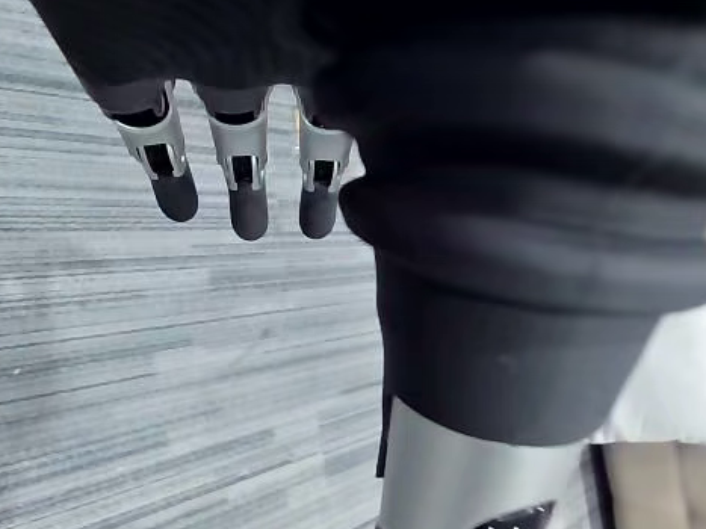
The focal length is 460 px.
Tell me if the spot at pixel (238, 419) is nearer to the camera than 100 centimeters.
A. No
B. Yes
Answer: B.
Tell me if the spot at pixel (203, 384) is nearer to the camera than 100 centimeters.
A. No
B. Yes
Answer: B.
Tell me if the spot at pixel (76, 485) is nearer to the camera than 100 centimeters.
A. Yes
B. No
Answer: A.
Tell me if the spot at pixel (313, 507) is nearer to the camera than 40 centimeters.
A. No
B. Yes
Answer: A.
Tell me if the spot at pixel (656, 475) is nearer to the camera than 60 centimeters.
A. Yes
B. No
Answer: B.
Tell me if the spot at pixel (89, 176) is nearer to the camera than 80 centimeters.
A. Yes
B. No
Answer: A.
